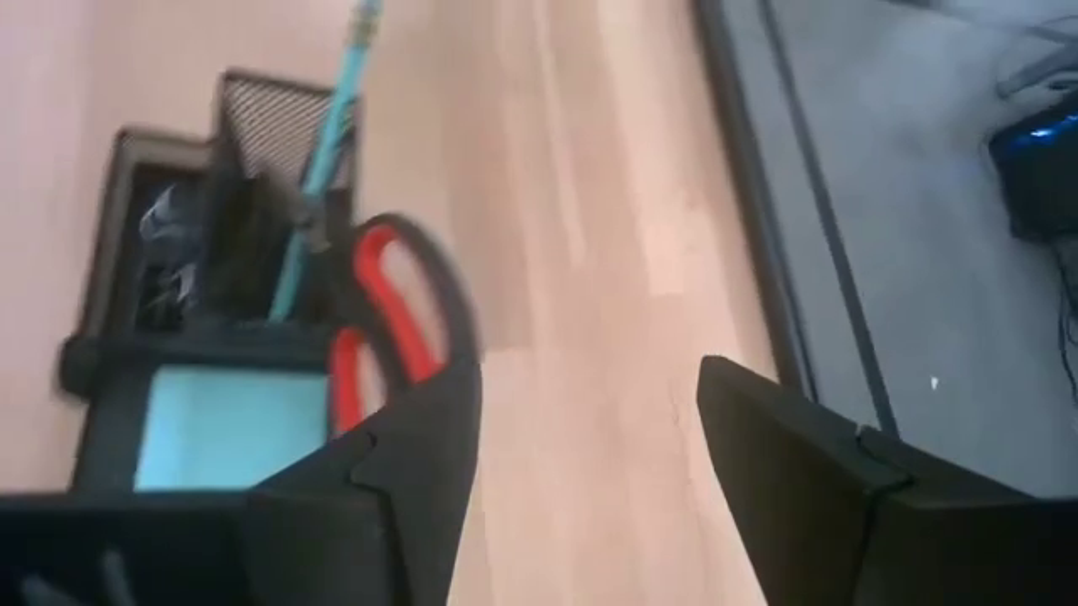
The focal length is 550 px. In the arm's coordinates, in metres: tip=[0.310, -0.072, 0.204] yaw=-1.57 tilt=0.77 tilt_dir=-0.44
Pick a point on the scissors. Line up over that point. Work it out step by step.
Scissors: pixel (346, 246)
Where the gripper would land: (406, 454)
Gap right in the picture ≈ -0.047 m
Gap up in the picture ≈ 0.063 m
Picture right, in the arm's axes = (cos(yaw), sin(yaw)) = (cos(-1.57), sin(-1.57)) = (0.001, -1.000)
Picture up, in the arm's axes = (-sin(yaw), cos(yaw)) = (1.000, 0.001)
Move = gap right × picture right + gap up × picture up = -0.047 × (0.001, -1.000) + 0.063 × (1.000, 0.001) = (0.063, 0.047) m
New position = tip + move = (0.310, -0.072) + (0.063, 0.047) = (0.373, -0.025) m
Length of the move = √(0.063² + 0.047²) = 0.079 m
Lined up before the move (within 0.02 m)? 0.079 ≥ 0.02, so no
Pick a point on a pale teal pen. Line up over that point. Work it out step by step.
Pale teal pen: pixel (330, 137)
Where the gripper would land: (406, 454)
Gap right in the picture ≈ -0.058 m
Gap up in the picture ≈ 0.118 m
Picture right, in the arm's axes = (cos(yaw), sin(yaw)) = (cos(-1.57), sin(-1.57)) = (0.001, -1.000)
Picture up, in the arm's axes = (-sin(yaw), cos(yaw)) = (1.000, 0.001)
Move = gap right × picture right + gap up × picture up = -0.058 × (0.001, -1.000) + 0.118 × (1.000, 0.001) = (0.118, 0.058) m
New position = tip + move = (0.310, -0.072) + (0.118, 0.058) = (0.428, -0.014) m
Length of the move = √(0.118² + 0.058²) = 0.131 m
Lined up before the move (within 0.02 m)? 0.131 ≥ 0.02, so no
